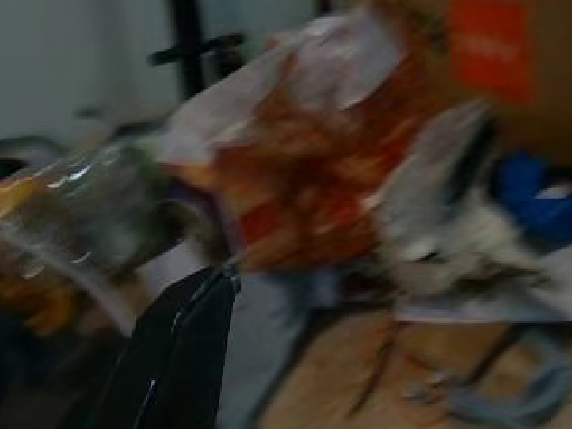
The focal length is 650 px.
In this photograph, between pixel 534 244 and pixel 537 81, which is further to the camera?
pixel 537 81

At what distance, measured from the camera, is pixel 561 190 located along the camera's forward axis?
35.3 centimetres

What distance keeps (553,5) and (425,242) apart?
184mm

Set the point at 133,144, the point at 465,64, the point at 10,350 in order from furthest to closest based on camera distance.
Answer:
the point at 465,64
the point at 133,144
the point at 10,350

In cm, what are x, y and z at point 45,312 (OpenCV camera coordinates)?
(-11.2, 4.6, 31.8)

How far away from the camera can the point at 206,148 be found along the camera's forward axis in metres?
0.322

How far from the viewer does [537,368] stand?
259 mm

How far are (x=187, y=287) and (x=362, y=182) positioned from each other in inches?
8.13

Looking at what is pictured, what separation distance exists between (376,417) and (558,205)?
14.0 cm

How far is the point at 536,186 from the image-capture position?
1.183ft

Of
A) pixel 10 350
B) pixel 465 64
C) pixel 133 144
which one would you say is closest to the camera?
pixel 10 350

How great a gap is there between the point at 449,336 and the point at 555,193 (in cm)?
12.5

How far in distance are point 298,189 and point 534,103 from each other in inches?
7.75

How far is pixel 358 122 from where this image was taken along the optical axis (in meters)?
0.316

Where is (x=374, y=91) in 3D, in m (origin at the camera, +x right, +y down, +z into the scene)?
(0.045, -0.061, 0.311)

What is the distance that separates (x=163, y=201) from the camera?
13.56 inches

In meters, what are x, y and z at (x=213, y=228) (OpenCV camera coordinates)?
(-0.035, 0.007, 0.327)

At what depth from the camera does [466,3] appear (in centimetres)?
43.3

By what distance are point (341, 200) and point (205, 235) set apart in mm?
79

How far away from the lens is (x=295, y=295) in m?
0.311

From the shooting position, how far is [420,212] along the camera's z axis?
0.943 ft

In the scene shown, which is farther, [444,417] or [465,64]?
[465,64]

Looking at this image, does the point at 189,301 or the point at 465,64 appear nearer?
the point at 189,301
